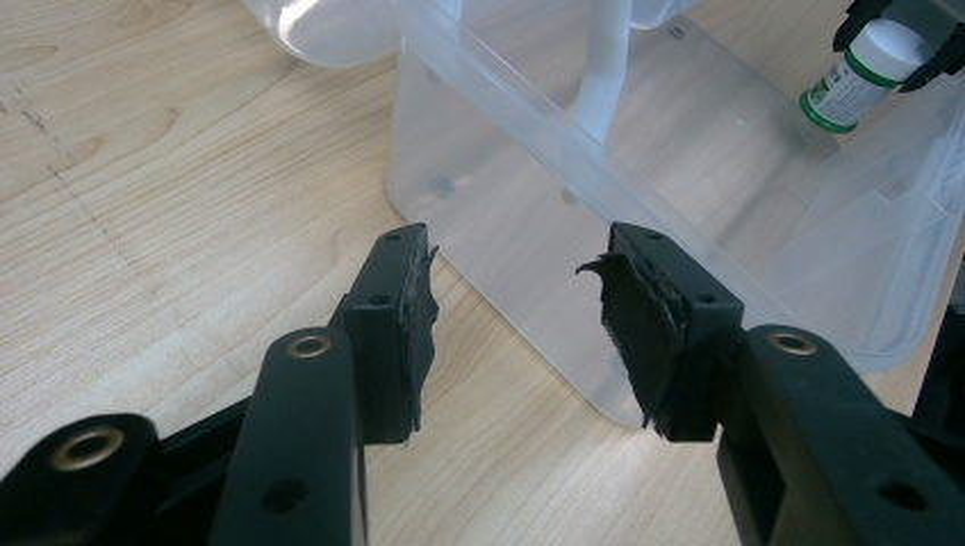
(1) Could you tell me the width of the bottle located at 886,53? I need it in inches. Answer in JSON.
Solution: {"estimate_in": 1.3}
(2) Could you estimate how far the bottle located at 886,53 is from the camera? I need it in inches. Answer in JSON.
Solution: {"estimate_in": 10.9}
